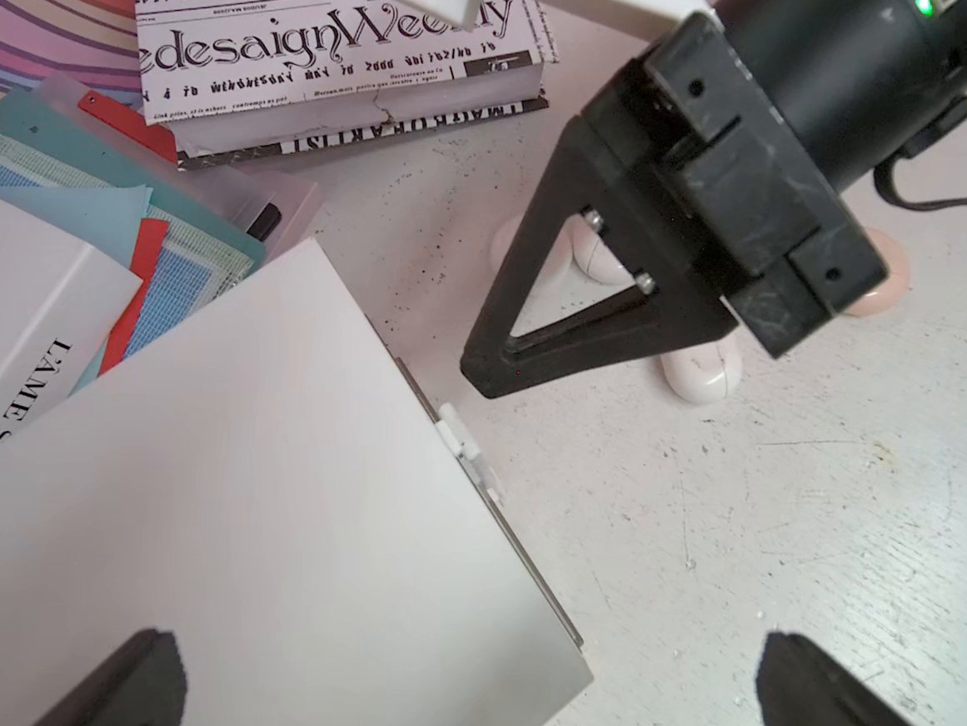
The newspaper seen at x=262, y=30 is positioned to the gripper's left.
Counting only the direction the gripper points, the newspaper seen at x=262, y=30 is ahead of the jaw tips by 13.0 inches.
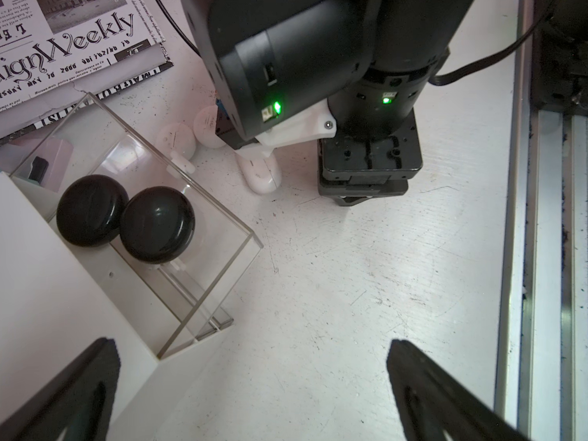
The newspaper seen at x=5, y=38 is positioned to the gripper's left.
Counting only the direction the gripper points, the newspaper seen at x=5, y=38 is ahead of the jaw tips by 11.4 inches.
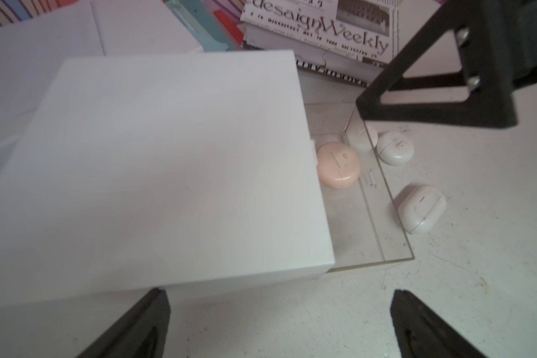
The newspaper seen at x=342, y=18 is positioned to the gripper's right.
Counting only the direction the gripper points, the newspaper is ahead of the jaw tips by 14.5 inches.
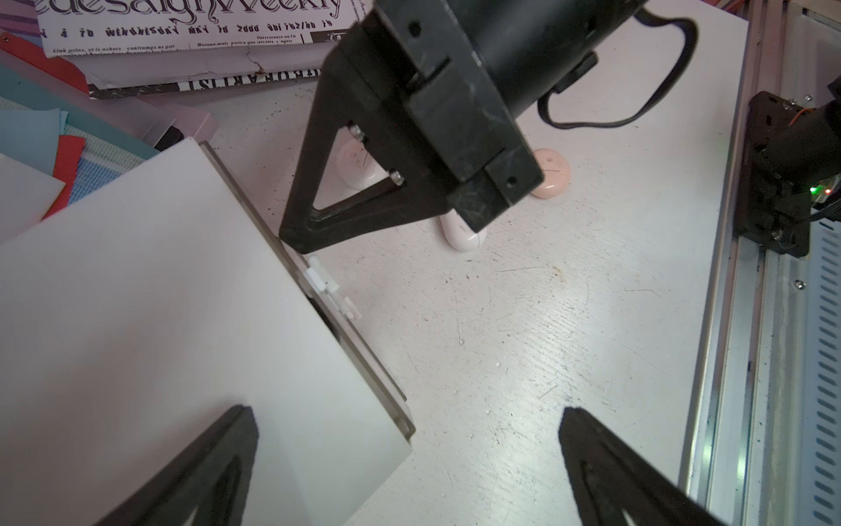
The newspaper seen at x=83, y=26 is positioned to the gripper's left.
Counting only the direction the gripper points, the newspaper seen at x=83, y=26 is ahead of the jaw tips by 8.2 inches.
